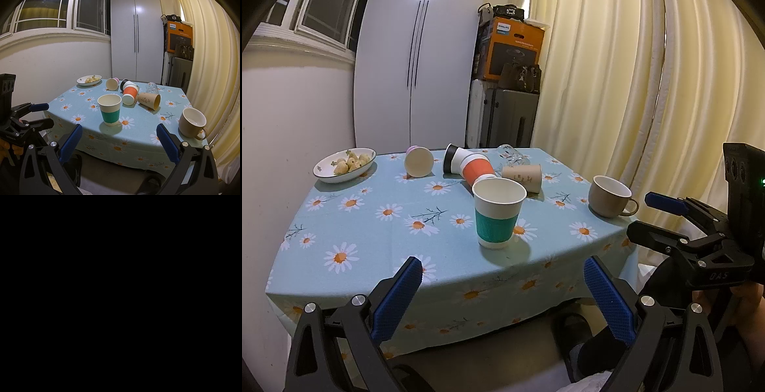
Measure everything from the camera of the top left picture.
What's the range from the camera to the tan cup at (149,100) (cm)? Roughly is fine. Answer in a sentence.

The tan cup at (149,100) lies at roughly 36 cm from the camera.

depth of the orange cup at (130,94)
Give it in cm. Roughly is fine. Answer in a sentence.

The distance from the camera to the orange cup at (130,94) is 40 cm.

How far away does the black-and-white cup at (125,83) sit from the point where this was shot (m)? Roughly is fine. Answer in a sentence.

The z-distance from the camera to the black-and-white cup at (125,83) is 0.49 m.

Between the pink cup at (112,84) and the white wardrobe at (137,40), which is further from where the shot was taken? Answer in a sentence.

When the white wardrobe at (137,40) and the pink cup at (112,84) are compared by camera distance, the farther is the white wardrobe.

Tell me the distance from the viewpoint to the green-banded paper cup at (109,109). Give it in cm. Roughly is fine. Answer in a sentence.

In camera coordinates, the green-banded paper cup at (109,109) has a depth of 26 cm.

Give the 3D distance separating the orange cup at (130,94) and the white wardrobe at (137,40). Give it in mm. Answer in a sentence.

The estimated distance from the white wardrobe at (137,40) to the orange cup at (130,94) is 1488 mm.

